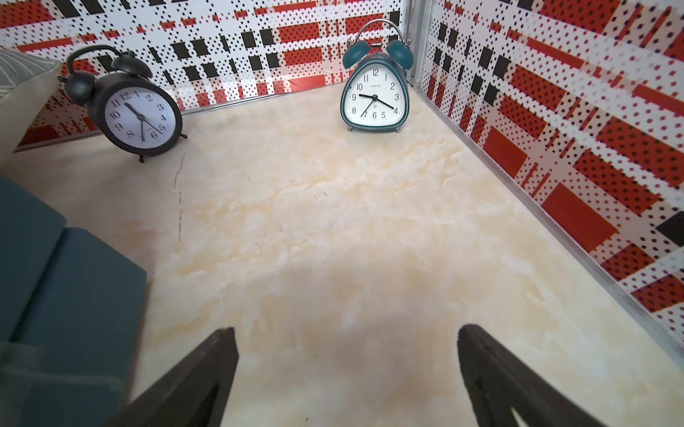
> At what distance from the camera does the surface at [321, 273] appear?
~214 mm
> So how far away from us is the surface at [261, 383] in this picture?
~167 mm
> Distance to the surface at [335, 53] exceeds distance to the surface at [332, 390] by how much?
~284 mm
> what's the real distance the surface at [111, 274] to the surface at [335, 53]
~445 mm
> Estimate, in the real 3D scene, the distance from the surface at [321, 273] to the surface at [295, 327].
~46 mm
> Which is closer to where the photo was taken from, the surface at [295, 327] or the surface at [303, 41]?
the surface at [295, 327]
